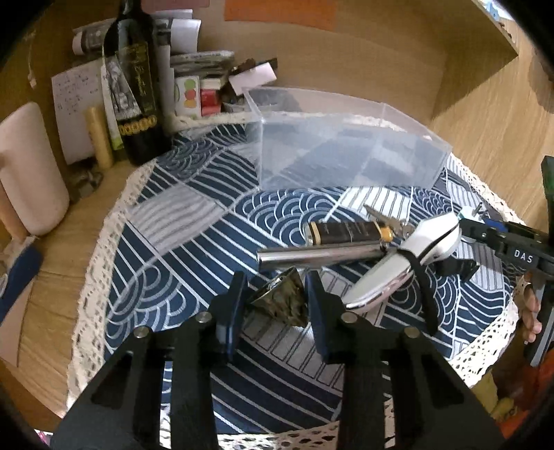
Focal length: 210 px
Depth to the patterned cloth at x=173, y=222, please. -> About 16.0 cm from the camera.
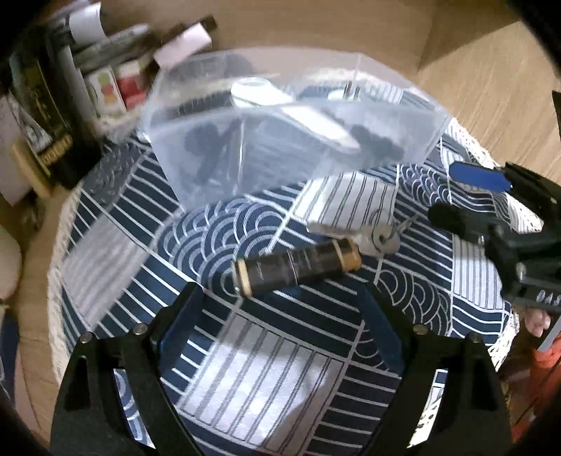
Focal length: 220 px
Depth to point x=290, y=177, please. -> About 15.5 cm from the camera.
